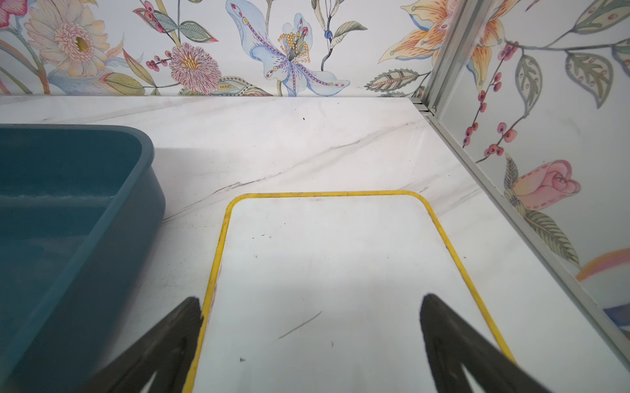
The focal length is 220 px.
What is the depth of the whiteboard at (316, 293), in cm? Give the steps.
True span ≈ 21.3 cm
Edge pixels: (214, 293), (470, 293)
Apparent span = 470 - 214 = 256 px
Distance from the camera = focal length · true span / apparent span = 220 · 21.3 / 256 = 18.3 cm
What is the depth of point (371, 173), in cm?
28.6
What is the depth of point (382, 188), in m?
0.268
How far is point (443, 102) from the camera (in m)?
0.456
